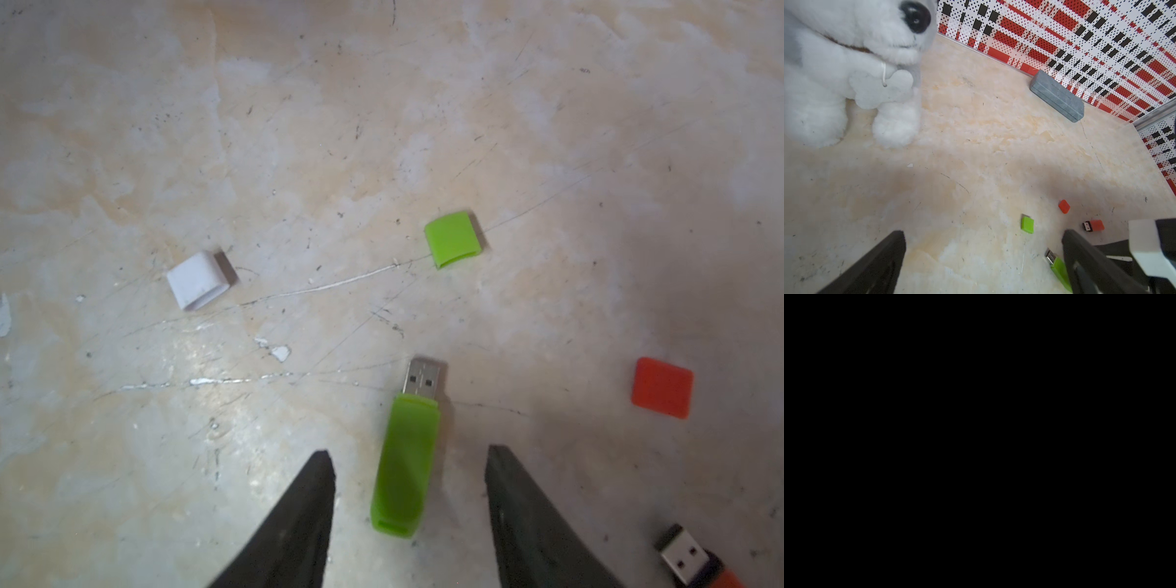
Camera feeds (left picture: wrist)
(1) How far is the orange drive at (692, 560) from where the picture was taken? Report lengths in centimeters.
Solution: 11.0cm
(2) Compute the depth of the green usb drive at (406, 459) in camera coordinates. Report lengths in centimeters.
Solution: 11.9cm
(3) Estimate the camera's range to the surface at (462, 286). Report lengths in centimeters.
Solution: 13.4cm
(4) What depth would a depth sensor at the camera report for the orange cover at (661, 389)? Report lengths in centimeters.
Solution: 11.8cm
(5) What's the distance to the white cover at (198, 280) from the camera position? Report lengths in centimeters.
Solution: 13.4cm
(6) Estimate the camera's range to the matching green cover at (454, 238). Report lengths in centimeters.
Solution: 13.0cm
(7) How far away does the surface at (411, 369) sit from the point where this was shot? Report lengths in centimeters.
Solution: 12.9cm
(8) How far is the surface at (504, 292) from me, looking through this camera? Report lengths in centimeters.
Solution: 13.2cm
